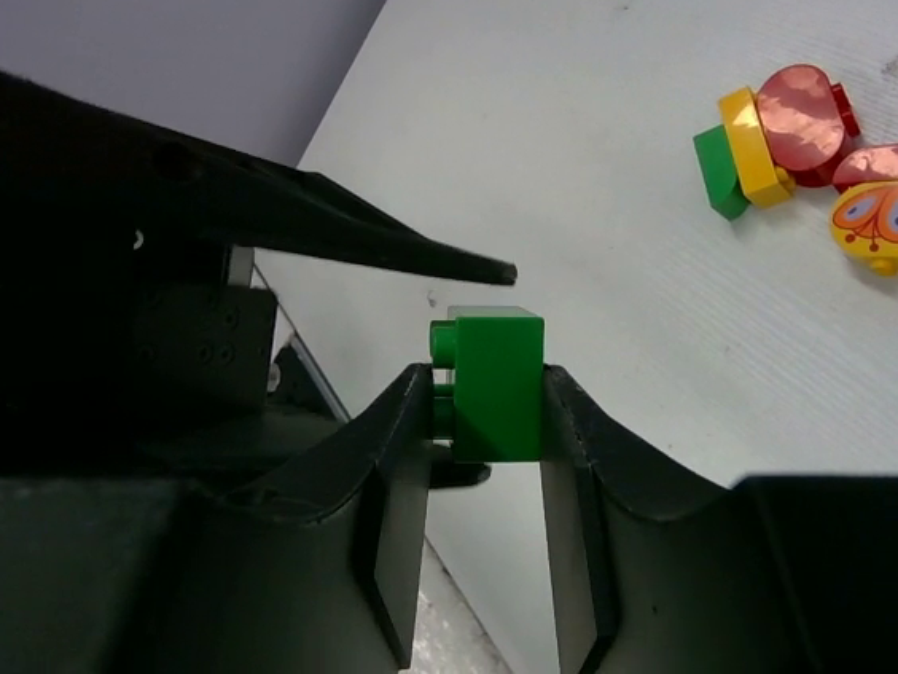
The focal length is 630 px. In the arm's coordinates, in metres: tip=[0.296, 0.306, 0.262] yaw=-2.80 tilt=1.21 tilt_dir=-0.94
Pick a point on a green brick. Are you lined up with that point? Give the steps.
Green brick: pixel (492, 365)
Where the gripper would land if lowered vertically: (778, 418)
Gap right in the picture: about 0.012 m (as if seen from straight overhead; perspective puts the point's pixel left of the landing spot)
Gap up in the picture: about 0.000 m
Picture right, in the arm's axes = (cos(yaw), sin(yaw)) = (cos(-2.80), sin(-2.80)) = (-0.942, -0.335)
Picture up, in the arm's axes = (-sin(yaw), cos(yaw)) = (0.335, -0.942)
Move = gap right * picture right + gap up * picture up = 0.012 * (-0.942, -0.335) + 0.000 * (0.335, -0.942) = (-0.011, -0.004) m
New position = tip + move = (0.296, 0.306) + (-0.011, -0.004) = (0.285, 0.302) m
Length of the move = sqrt((-0.011)^2 + (-0.004)^2) = 0.012 m
Lined up (within 0.02 m)? 0.012 < 0.02, so yes
